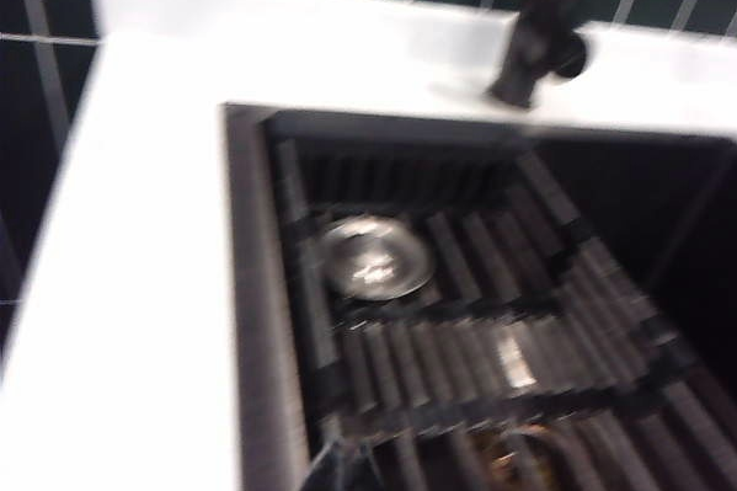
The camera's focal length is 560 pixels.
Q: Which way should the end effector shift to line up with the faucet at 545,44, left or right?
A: Right.
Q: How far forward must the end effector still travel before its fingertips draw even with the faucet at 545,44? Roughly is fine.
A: About 0.38 metres.
